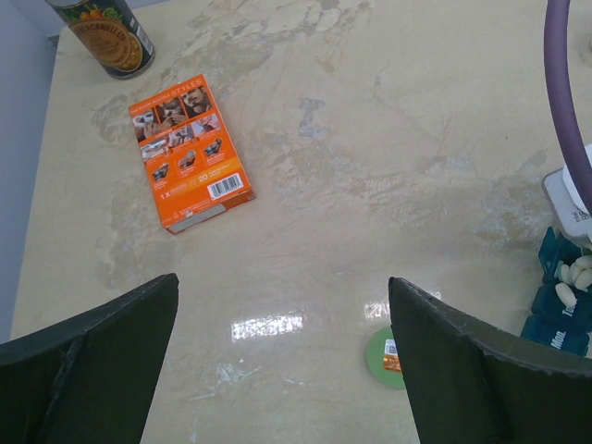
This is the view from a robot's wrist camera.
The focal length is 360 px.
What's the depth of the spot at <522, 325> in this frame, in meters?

0.305 m

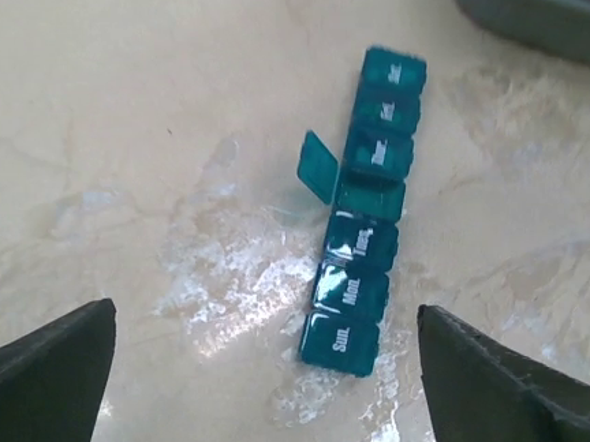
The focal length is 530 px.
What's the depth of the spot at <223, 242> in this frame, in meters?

0.310 m

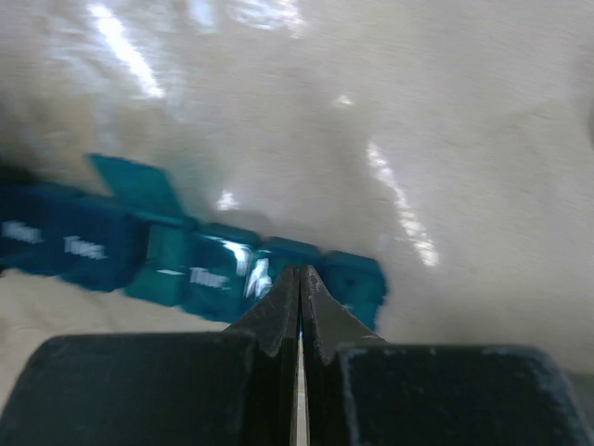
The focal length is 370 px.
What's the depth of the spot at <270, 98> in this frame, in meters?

0.158 m

